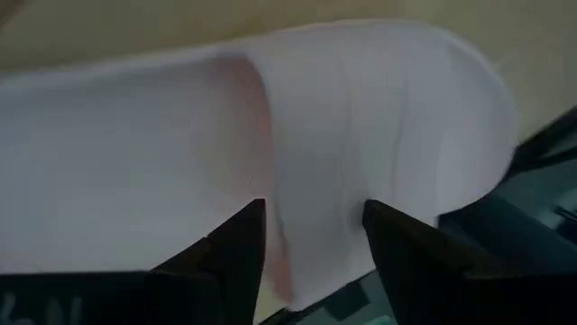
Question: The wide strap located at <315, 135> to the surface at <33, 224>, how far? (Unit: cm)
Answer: 12.5 cm

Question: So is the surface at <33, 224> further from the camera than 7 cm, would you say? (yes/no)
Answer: yes

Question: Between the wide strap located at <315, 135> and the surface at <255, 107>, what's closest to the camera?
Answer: the wide strap located at <315, 135>

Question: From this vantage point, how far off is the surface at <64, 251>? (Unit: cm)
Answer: 13.2 cm

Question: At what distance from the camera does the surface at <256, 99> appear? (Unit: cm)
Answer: 12.1 cm

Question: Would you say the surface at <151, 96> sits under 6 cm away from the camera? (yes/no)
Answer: no

